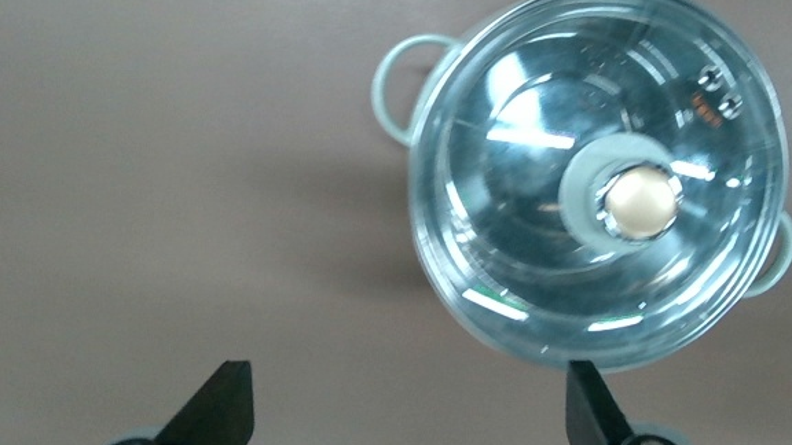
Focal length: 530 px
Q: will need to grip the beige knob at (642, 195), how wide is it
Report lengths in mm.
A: 37
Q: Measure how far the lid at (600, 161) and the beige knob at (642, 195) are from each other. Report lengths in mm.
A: 29
